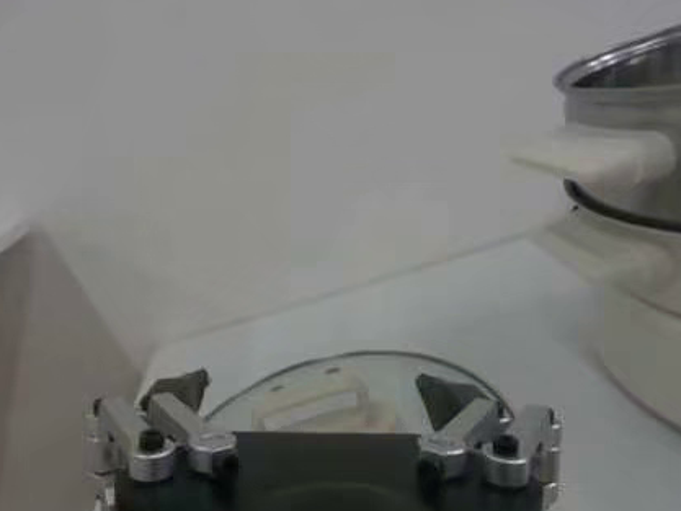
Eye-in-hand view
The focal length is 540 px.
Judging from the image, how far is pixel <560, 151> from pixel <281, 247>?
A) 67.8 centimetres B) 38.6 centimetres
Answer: B) 38.6 centimetres
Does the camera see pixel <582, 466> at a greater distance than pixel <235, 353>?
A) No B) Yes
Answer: A) No
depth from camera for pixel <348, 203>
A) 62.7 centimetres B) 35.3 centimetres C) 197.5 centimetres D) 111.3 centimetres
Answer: A) 62.7 centimetres
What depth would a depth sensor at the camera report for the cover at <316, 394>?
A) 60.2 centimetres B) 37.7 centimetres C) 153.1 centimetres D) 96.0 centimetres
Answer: B) 37.7 centimetres
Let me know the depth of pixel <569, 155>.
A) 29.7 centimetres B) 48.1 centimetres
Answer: A) 29.7 centimetres
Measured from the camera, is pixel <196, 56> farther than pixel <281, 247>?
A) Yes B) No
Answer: B) No
